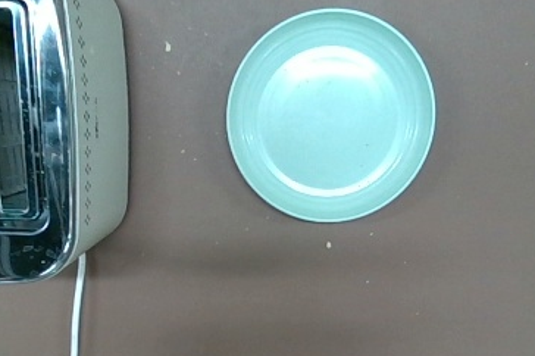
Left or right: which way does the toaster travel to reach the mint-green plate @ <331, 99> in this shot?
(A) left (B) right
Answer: (B)
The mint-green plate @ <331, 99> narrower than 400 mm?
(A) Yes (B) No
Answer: (A)
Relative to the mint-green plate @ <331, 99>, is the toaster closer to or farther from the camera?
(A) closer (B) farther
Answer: (A)
